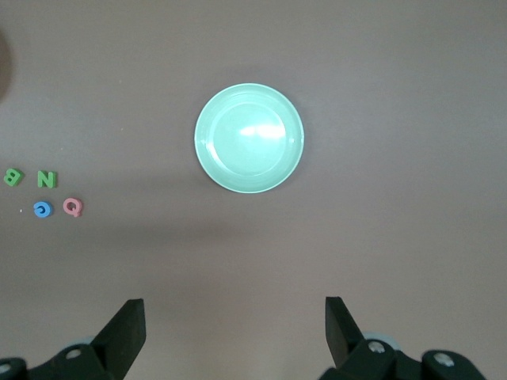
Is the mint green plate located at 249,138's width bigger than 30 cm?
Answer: no
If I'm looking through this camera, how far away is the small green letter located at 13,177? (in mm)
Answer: 584 mm
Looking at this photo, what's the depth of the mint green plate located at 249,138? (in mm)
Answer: 574 mm
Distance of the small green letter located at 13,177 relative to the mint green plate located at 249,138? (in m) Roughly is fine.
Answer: 0.46 m
